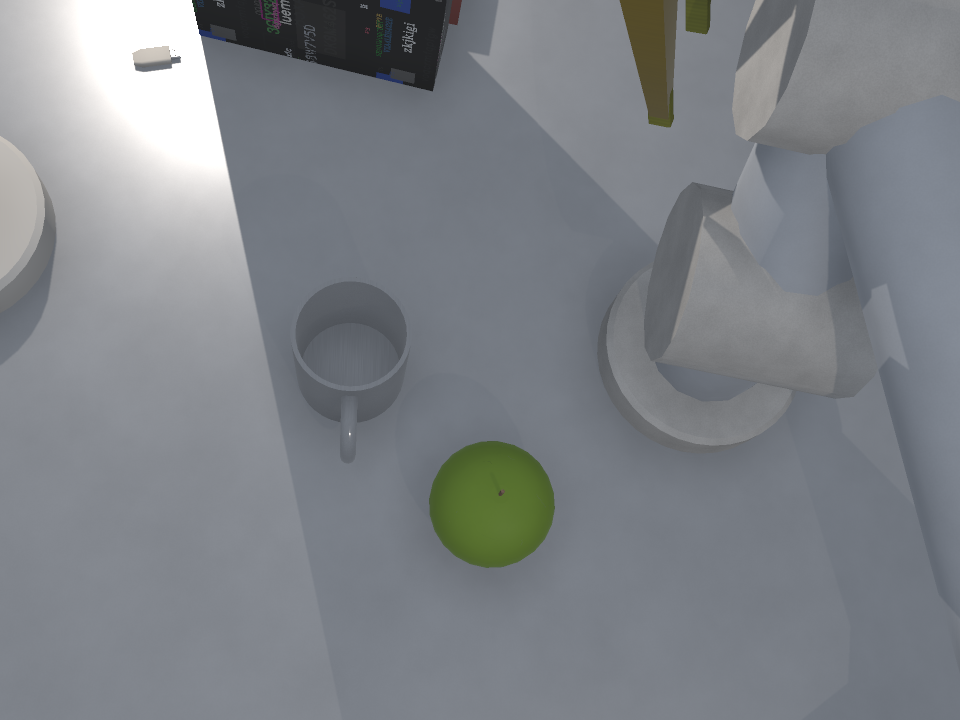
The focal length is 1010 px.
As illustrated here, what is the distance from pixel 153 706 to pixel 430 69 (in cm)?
47.8

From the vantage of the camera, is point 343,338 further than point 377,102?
No

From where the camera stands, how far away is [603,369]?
71.4 cm

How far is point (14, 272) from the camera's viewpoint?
26.02 inches

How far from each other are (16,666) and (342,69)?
0.474 m

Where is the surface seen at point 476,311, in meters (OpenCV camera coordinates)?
(-0.003, -0.035, 0.729)

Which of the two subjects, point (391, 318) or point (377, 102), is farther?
point (377, 102)

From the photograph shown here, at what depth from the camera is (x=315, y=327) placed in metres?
0.687

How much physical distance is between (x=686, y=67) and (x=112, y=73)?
0.445 m

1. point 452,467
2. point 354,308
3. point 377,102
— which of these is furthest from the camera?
point 377,102

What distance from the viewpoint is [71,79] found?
0.742 meters

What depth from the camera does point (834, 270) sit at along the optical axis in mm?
545

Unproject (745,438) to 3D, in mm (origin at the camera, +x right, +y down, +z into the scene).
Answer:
(182, 54, 693)

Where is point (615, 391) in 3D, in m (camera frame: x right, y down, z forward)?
(0.095, 0.022, 0.703)

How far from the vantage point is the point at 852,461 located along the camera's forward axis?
0.732m

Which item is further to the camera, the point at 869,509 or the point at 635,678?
the point at 869,509

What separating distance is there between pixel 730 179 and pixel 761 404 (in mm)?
194

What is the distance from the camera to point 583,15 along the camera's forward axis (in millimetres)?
816

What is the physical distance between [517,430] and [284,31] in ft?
1.109

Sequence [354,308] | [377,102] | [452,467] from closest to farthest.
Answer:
1. [452,467]
2. [354,308]
3. [377,102]

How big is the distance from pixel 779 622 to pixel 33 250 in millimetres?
562

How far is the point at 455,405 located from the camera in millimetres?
707

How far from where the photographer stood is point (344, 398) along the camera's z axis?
62.4cm
